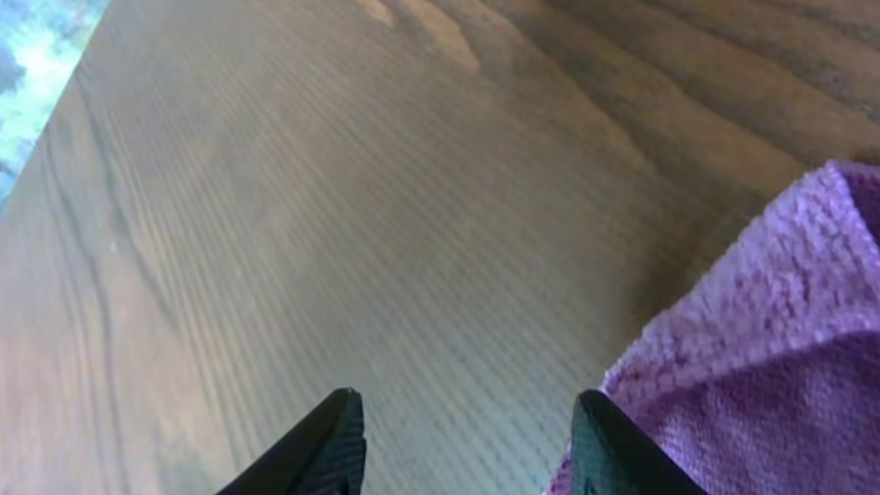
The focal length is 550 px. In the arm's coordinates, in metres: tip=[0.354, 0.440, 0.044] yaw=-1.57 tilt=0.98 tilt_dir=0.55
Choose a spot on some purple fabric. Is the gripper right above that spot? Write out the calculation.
Purple fabric: pixel (810, 383)
Where the gripper would land: (590, 434)
Error right in the picture ≈ 0.049 m
Error up in the picture ≈ 0.009 m
Picture right, in the arm's axes = (cos(yaw), sin(yaw)) = (cos(-1.57), sin(-1.57)) = (0.001, -1.000)
Picture up, in the arm's axes = (-sin(yaw), cos(yaw)) = (1.000, 0.001)
Move = error right × picture right + error up × picture up = 0.049 × (0.001, -1.000) + 0.009 × (1.000, 0.001) = (0.009, -0.049) m
Goal = tip + move = (0.354, 0.440) + (0.009, -0.049) = (0.363, 0.391) m
Length of the move = √(0.009² + (-0.049)²) = 0.050 m
Lined up (within 0.02 m)? 0.050 ≥ 0.02, so no
